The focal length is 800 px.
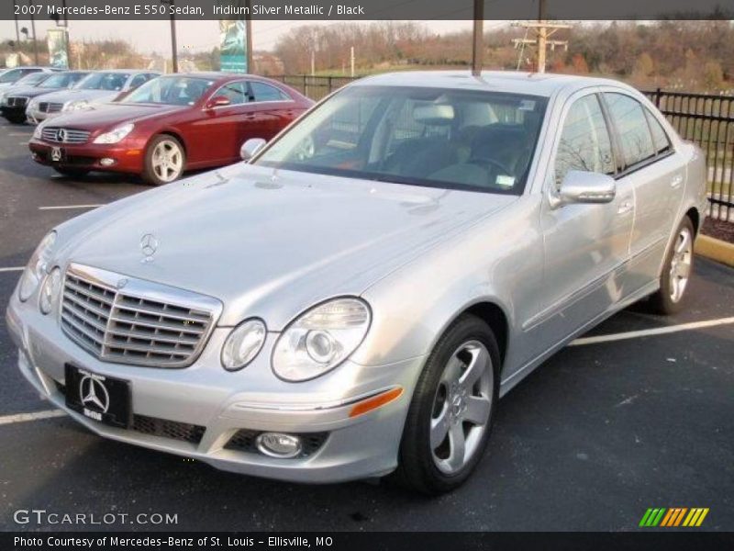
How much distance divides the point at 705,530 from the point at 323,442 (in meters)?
1.54

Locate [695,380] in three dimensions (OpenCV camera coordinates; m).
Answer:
(1.85, 0.59, 4.48)

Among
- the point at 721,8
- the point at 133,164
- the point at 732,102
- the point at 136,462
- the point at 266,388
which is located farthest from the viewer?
the point at 721,8

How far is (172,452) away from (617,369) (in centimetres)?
281

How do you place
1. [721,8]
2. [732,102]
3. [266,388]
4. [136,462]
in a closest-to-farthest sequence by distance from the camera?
[266,388] < [136,462] < [732,102] < [721,8]

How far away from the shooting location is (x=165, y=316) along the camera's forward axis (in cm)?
279

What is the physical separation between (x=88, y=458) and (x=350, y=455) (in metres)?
1.30

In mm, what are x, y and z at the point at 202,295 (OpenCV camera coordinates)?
(-575, 69, 2775)

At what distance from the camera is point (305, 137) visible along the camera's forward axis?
4645 millimetres

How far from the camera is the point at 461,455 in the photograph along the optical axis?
3.23 m

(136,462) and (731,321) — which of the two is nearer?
(136,462)

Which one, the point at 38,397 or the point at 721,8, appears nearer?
the point at 38,397

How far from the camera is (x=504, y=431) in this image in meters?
3.78

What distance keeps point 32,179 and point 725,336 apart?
972 cm

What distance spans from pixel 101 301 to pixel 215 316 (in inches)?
20.7

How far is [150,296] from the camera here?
282 cm

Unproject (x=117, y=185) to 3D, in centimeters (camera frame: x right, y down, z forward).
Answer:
(-346, -125, 1103)

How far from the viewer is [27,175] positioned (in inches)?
468

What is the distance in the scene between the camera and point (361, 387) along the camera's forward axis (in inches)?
104

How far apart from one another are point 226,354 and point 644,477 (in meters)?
1.90

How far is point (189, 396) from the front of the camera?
2.66 metres

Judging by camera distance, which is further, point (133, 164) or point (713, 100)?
point (133, 164)

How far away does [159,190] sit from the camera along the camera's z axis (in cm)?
409
